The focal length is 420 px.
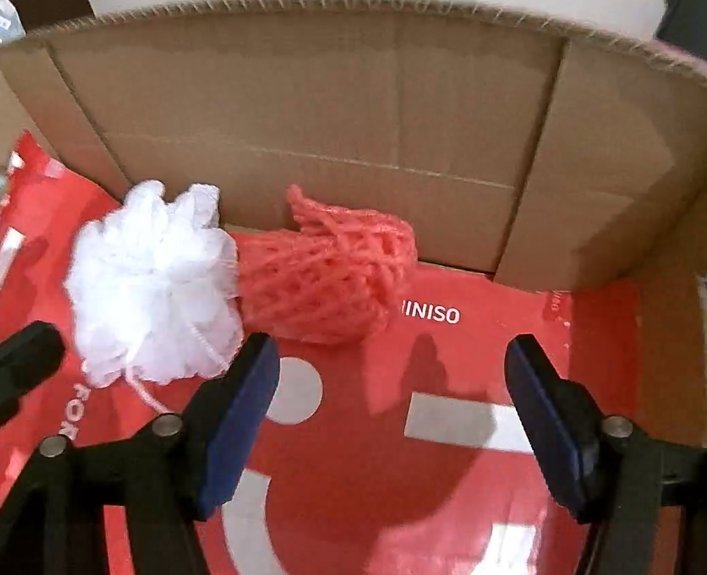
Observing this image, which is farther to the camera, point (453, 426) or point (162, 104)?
point (453, 426)

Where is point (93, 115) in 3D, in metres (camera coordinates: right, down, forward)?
(-0.134, -0.080, 0.170)

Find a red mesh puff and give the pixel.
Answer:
(325, 283)

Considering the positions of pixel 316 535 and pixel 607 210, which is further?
pixel 316 535

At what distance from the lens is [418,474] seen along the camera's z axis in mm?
172

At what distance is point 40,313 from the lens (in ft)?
0.670

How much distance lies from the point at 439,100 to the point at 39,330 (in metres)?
0.138

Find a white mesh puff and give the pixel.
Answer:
[154, 289]

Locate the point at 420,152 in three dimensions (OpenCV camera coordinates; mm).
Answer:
(23, -47, 140)

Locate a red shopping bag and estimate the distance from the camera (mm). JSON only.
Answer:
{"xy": [393, 481], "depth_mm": 171}

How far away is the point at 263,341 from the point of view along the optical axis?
0.368 feet

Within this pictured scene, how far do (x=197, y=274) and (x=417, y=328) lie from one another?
10.4 cm

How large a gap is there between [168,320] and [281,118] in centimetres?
9.3

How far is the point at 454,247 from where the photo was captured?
0.613ft

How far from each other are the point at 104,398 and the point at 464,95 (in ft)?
0.734

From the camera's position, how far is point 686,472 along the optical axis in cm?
5.9

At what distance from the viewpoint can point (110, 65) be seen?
136mm

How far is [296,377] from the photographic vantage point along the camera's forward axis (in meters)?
0.195

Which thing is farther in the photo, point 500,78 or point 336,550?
point 336,550

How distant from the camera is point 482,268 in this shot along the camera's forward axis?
0.196 metres

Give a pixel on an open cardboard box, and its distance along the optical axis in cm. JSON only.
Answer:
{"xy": [325, 105], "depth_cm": 13.2}
